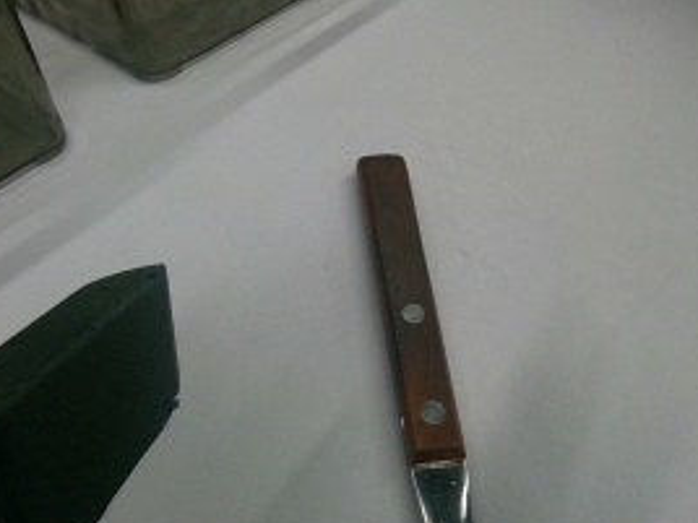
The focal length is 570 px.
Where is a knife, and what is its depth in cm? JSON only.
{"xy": [428, 428], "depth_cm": 12.7}
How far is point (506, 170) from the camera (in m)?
0.198
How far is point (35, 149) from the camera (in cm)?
17.4
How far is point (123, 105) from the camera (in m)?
0.200
